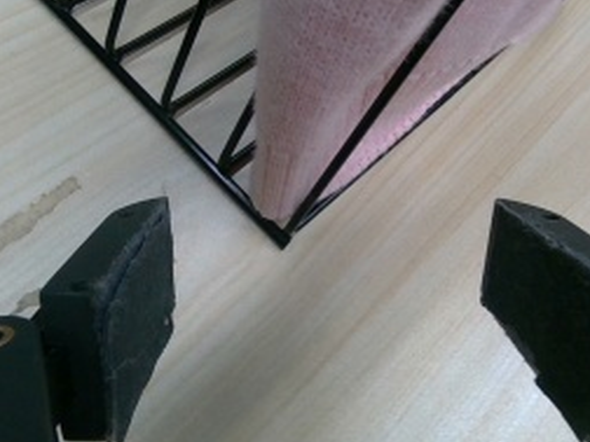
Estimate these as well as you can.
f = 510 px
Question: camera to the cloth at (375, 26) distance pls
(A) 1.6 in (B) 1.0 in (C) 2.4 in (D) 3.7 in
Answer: D

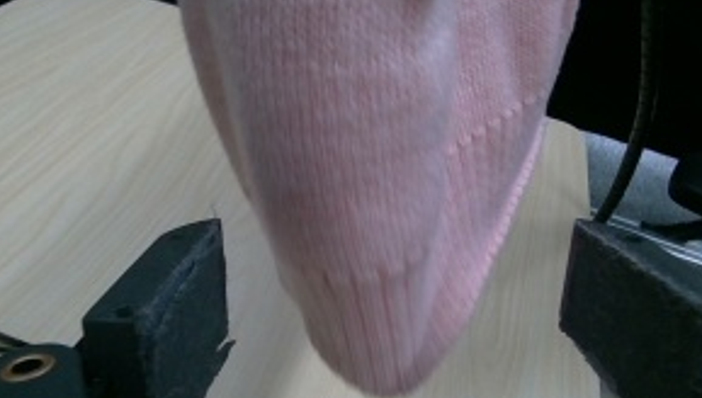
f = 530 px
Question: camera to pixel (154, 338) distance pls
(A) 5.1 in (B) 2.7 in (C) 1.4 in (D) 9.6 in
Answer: B

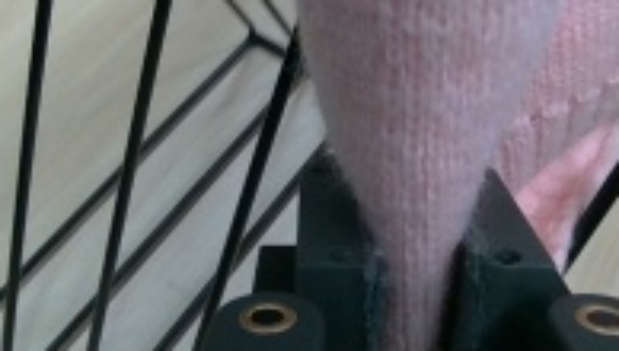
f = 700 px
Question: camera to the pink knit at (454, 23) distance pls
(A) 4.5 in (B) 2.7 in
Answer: B

